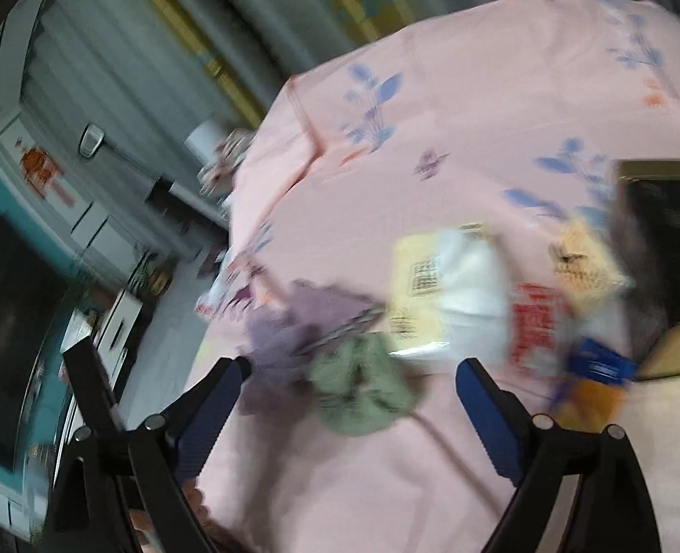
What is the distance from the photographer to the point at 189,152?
4.261 feet

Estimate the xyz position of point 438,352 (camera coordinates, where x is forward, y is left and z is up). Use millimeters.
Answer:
(195, -70, -55)

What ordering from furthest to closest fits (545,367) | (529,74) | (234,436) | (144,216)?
(144,216) > (529,74) > (234,436) > (545,367)

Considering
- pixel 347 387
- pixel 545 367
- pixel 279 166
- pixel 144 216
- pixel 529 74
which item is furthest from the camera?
pixel 144 216

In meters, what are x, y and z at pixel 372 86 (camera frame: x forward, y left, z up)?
(0.491, -0.062, 0.380)

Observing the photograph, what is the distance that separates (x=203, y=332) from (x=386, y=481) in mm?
1447

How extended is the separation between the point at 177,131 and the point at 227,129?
1.323ft

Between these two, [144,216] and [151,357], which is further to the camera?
[144,216]

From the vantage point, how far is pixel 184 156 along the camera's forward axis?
52.23 inches

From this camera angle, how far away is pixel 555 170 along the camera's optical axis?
27.7 centimetres

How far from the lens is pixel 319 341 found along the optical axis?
0.30 m

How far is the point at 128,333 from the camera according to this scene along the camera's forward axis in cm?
166.9

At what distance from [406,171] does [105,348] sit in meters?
2.14

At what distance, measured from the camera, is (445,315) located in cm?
19.8

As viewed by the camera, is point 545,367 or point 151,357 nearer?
point 545,367

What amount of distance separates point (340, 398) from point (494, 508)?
162 mm

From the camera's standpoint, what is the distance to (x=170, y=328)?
165.4 cm

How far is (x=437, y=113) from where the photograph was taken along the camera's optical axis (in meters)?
0.46

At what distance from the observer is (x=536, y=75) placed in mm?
327

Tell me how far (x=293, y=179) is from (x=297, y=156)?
5.3 cm

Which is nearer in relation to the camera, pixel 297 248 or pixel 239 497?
pixel 239 497

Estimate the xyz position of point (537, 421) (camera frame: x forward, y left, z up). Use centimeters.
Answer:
(6.4, -5.8, -4.3)

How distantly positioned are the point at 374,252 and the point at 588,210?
0.27 m
